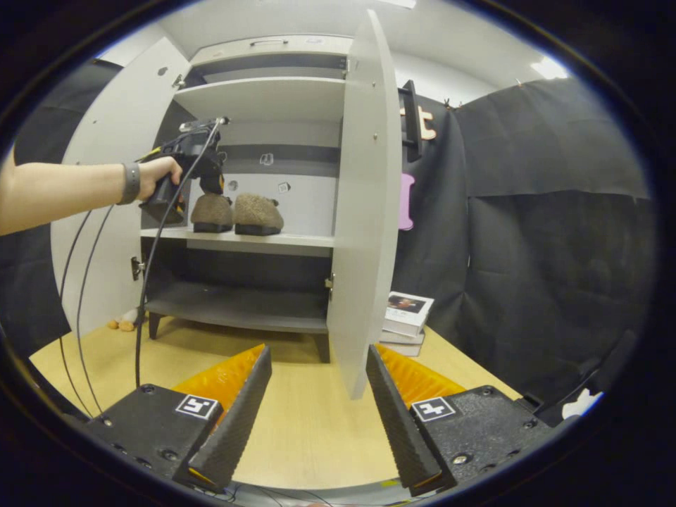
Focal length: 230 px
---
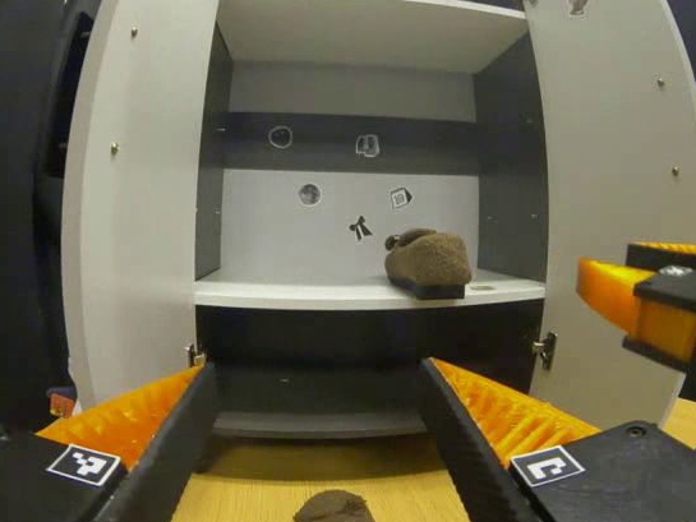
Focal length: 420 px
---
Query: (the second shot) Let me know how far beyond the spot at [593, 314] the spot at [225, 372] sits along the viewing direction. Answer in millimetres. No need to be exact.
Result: The gap is 213 millimeters.
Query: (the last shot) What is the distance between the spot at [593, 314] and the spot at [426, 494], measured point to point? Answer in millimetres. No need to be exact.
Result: About 335 millimeters, straight-line.
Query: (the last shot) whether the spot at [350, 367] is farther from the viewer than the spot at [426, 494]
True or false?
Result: true
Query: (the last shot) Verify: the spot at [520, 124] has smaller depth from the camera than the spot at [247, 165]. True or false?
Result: true
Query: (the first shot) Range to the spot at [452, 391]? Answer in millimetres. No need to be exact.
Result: 76 millimeters or so.
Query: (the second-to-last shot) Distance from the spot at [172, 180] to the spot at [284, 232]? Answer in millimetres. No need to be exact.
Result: Around 458 millimeters.
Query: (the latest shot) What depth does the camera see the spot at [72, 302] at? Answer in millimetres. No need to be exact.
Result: Roughly 188 millimeters.
